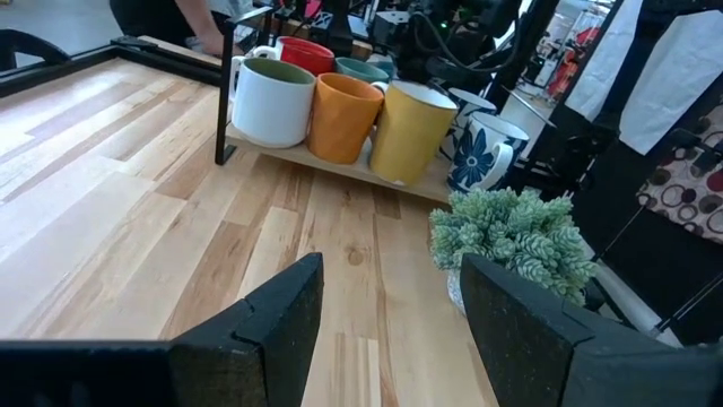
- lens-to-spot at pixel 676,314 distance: 2002mm.
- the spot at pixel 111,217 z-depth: 357mm.
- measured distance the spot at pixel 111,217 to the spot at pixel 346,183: 303mm.
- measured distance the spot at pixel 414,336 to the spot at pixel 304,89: 307mm.
